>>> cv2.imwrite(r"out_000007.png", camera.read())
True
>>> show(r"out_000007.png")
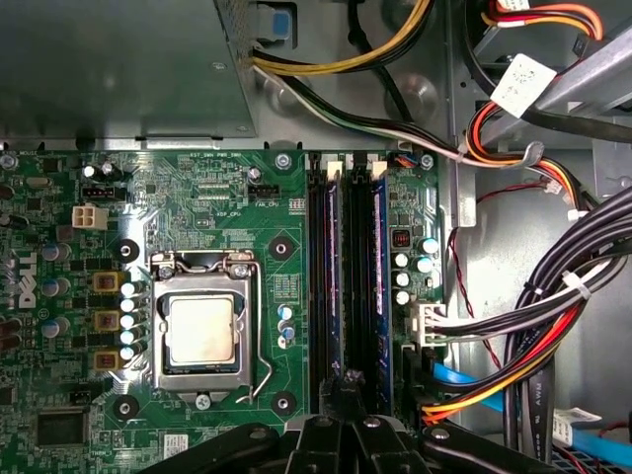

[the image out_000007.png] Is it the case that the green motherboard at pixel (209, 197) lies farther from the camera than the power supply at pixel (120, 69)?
yep
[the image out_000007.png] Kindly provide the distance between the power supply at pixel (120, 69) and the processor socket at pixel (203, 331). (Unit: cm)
roughly 11.4cm
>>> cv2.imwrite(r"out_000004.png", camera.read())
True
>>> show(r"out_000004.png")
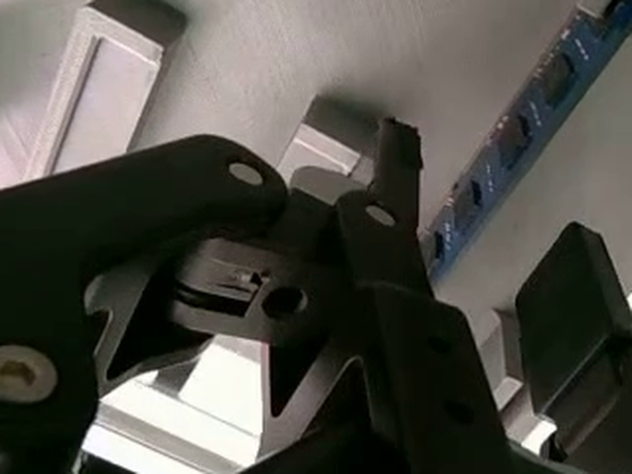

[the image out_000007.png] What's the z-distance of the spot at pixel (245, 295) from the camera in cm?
roughly 18.7cm
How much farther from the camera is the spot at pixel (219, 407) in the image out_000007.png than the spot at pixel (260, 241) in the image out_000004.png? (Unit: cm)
8.2cm
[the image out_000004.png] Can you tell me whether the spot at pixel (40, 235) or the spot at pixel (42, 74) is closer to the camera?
the spot at pixel (40, 235)
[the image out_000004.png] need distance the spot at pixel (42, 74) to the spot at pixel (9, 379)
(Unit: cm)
roughly 12.3cm
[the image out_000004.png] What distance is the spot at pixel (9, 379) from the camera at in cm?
roughly 7.0cm
